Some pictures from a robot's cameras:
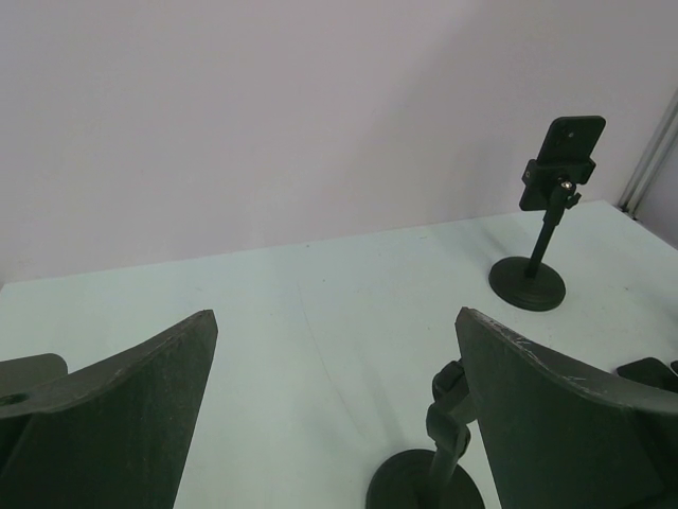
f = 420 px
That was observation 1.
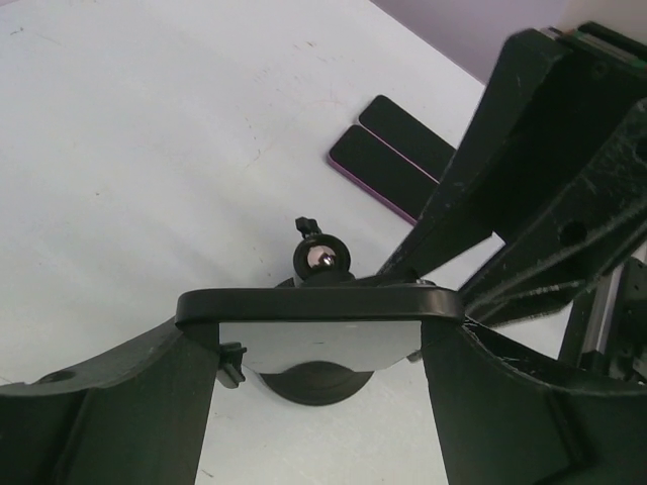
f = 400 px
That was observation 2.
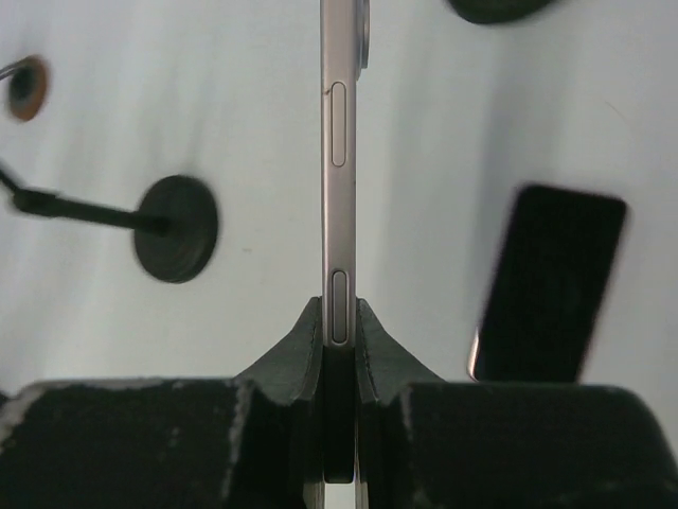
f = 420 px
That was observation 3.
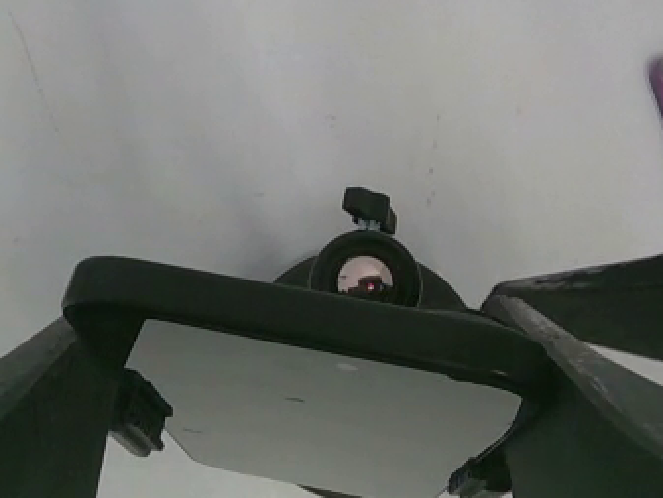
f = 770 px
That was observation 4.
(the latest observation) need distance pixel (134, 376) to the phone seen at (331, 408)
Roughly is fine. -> 37 millimeters
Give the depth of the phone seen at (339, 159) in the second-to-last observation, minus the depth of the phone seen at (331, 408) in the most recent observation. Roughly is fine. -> -45 millimeters
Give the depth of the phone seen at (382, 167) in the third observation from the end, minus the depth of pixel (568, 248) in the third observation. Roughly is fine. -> 194 millimeters
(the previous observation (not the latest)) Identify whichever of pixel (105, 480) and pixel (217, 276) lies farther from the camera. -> pixel (217, 276)
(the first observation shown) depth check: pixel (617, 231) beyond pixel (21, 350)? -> yes
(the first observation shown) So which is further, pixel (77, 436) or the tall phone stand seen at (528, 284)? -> the tall phone stand seen at (528, 284)
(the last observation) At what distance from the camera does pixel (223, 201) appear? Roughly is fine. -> 371 millimeters
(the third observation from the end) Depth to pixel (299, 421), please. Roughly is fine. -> 325 millimeters
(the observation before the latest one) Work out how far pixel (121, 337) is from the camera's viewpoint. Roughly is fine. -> 457 millimeters
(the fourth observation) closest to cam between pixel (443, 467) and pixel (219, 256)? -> pixel (443, 467)
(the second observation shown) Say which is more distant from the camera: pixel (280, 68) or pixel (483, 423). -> pixel (280, 68)
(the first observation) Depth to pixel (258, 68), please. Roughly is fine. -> 531 millimeters
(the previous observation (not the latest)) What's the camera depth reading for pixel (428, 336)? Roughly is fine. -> 313 millimeters
